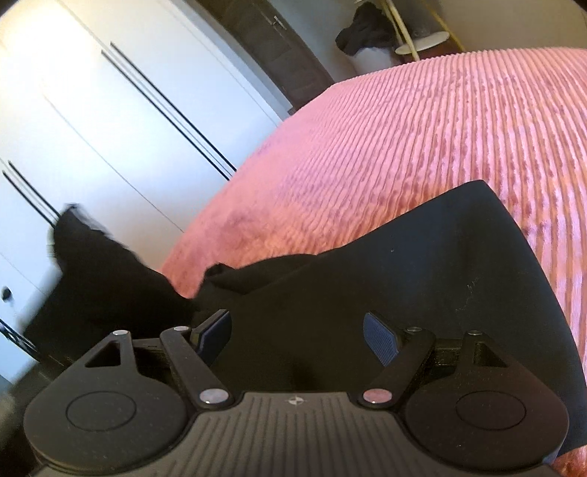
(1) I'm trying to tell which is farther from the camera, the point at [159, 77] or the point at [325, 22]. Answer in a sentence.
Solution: The point at [325, 22], it's more distant.
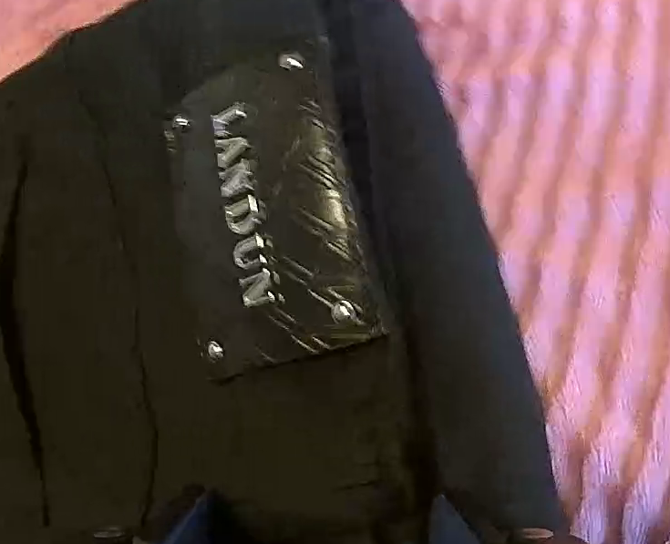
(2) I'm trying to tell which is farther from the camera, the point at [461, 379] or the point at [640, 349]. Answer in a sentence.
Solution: The point at [640, 349], it's more distant.
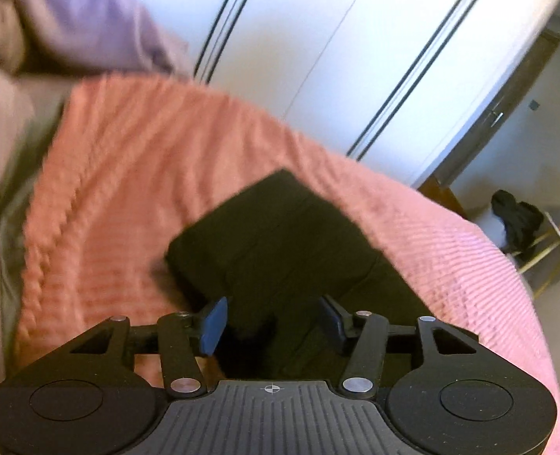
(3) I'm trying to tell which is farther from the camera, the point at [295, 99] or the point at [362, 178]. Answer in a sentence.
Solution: The point at [295, 99], it's more distant.
